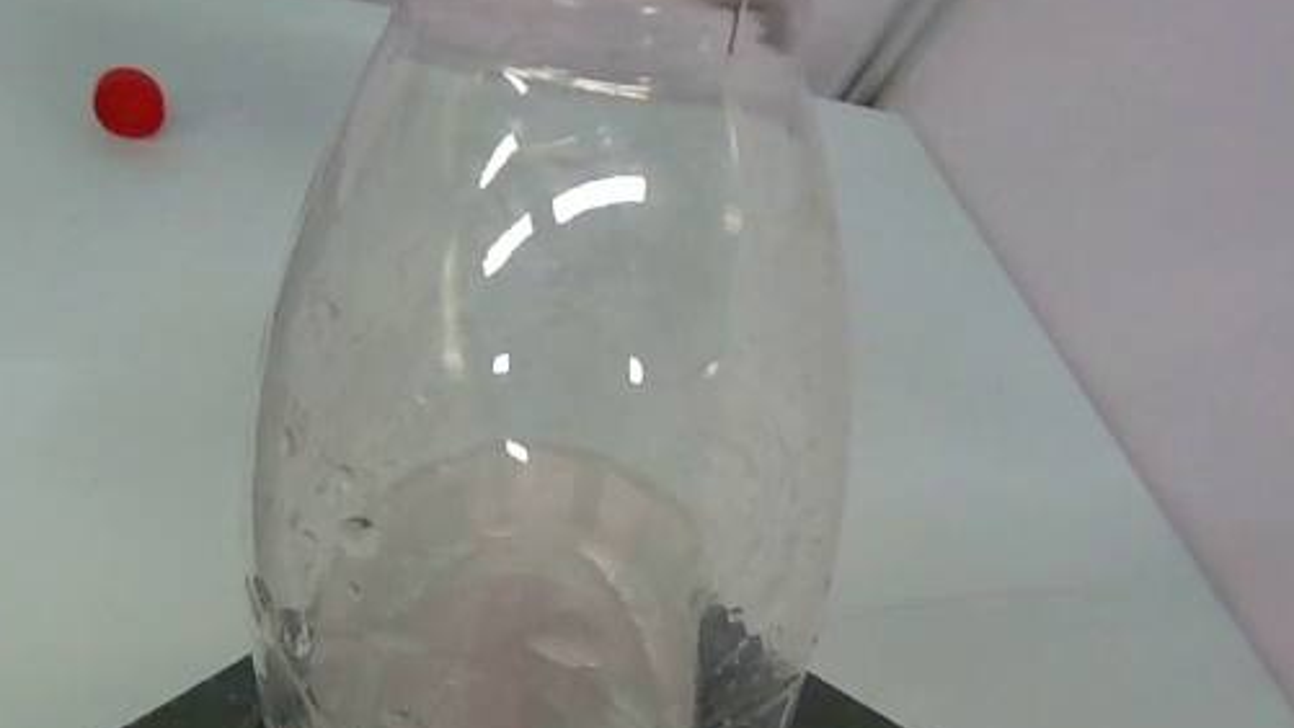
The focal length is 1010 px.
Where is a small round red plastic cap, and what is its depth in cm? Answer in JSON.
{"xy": [130, 104], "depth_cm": 47.5}
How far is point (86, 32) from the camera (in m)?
0.515
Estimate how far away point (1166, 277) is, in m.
0.612
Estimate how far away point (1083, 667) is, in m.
0.505
